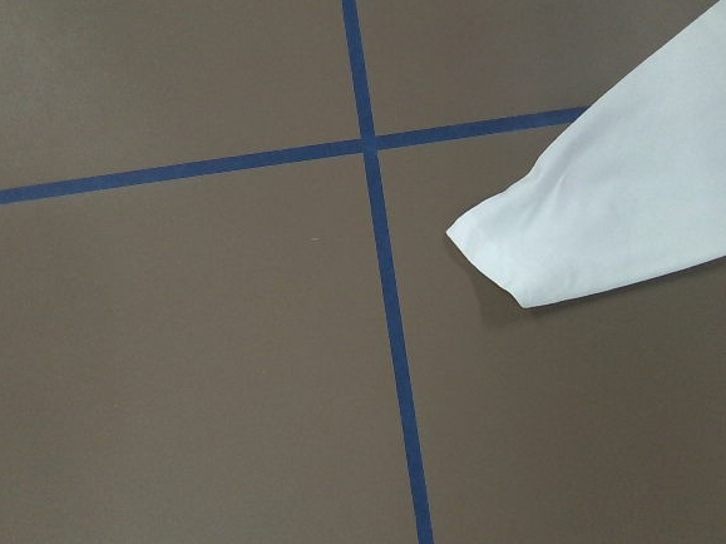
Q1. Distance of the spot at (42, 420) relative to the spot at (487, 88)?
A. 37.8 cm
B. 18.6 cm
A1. A

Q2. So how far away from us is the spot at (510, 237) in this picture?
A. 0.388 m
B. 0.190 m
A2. A

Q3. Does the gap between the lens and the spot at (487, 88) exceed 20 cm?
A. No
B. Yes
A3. B

